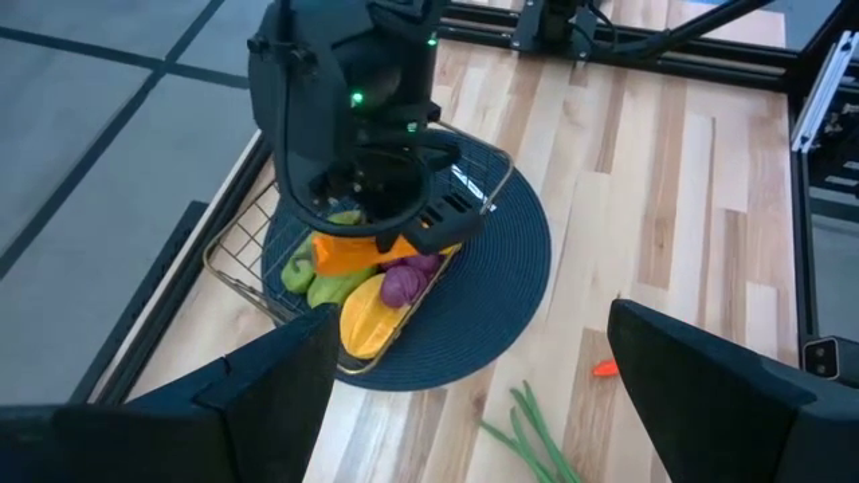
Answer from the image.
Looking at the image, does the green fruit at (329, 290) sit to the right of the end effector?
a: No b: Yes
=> a
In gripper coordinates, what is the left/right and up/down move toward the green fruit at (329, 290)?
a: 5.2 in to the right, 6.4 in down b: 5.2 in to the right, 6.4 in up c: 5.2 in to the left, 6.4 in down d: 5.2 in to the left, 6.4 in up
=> c
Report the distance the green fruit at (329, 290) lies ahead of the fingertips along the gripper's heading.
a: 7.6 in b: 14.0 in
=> b
